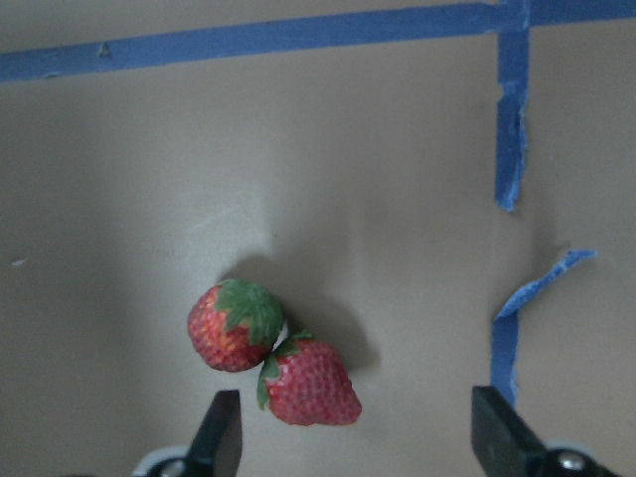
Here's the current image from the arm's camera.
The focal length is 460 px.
Input: How far must the end effector travel sideways and vertically to aim directly at the strawberry at pixel <235, 322>?
Output: Left: 4.0 cm and up: 3.2 cm.
